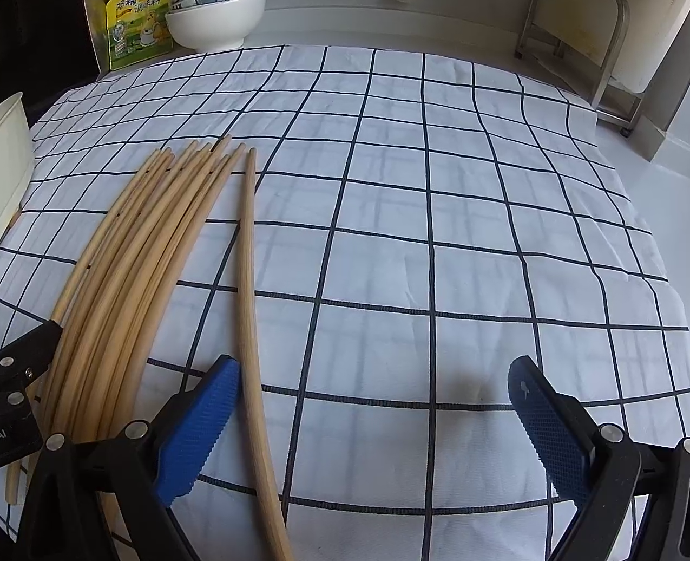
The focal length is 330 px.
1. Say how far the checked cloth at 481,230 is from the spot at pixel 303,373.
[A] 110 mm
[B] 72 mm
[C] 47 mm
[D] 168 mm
A
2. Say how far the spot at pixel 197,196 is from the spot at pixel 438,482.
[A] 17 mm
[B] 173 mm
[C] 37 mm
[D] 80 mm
B
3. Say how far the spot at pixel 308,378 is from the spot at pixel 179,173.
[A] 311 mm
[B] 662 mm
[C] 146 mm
C
